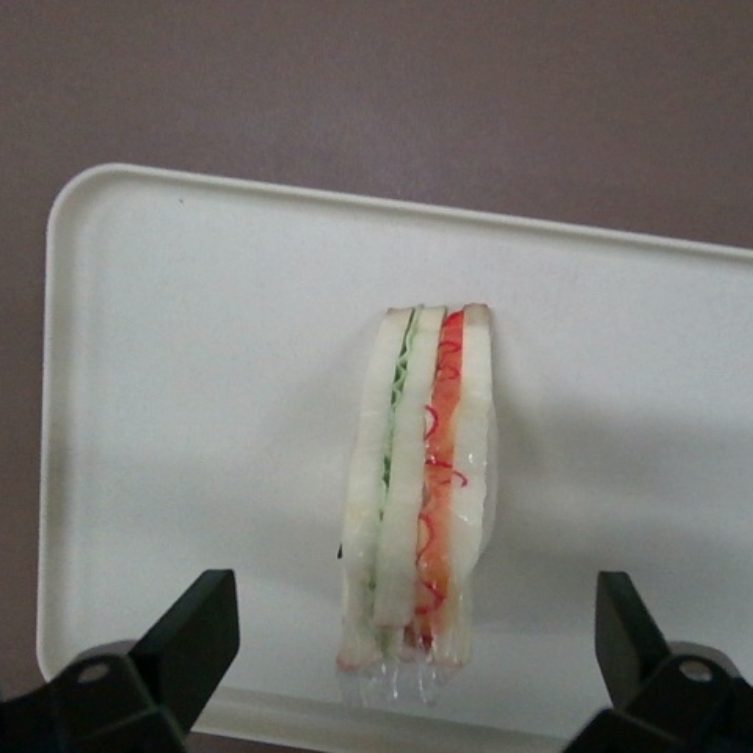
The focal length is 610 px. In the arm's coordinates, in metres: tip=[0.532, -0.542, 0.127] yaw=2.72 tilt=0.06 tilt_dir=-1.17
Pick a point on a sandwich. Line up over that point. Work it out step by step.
Sandwich: at (418, 504)
Where the gripper would land: (434, 528)
Offset right in the picture ≈ -0.005 m
Offset up in the picture ≈ 0.006 m
Picture right, in the arm's axes = (cos(yaw), sin(yaw)) = (cos(2.72), sin(2.72)) = (-0.912, 0.409)
Picture up, in the arm's axes = (-sin(yaw), cos(yaw)) = (-0.409, -0.912)
Move = offset right × picture right + offset up × picture up = -0.005 × (-0.912, 0.409) + 0.006 × (-0.409, -0.912) = (0.002, -0.008) m
Goal = tip + move = (0.532, -0.542) + (0.002, -0.008) = (0.534, -0.550) m
Distance to move = √(0.002² + (-0.008)²) = 0.008 m
Lined up to begin with (within 0.02 m)? 0.008 < 0.02, so yes
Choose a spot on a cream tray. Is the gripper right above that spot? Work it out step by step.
Cream tray: at (700, 408)
Where the gripper would land: (434, 528)
Offset right in the picture ≈ 0.115 m
Offset up in the picture ≈ 0.025 m
Picture right, in the arm's axes = (cos(yaw), sin(yaw)) = (cos(2.72), sin(2.72)) = (-0.912, 0.409)
Picture up, in the arm's axes = (-sin(yaw), cos(yaw)) = (-0.409, -0.912)
Move = offset right × picture right + offset up × picture up = 0.115 × (-0.912, 0.409) + 0.025 × (-0.409, -0.912) = (-0.115, 0.024) m
Goal = tip + move = (0.532, -0.542) + (-0.115, 0.024) = (0.417, -0.518) m
Distance to move = √((-0.115)² + 0.024²) = 0.117 m
Lined up (within 0.02 m)? 0.117 ≥ 0.02, so no
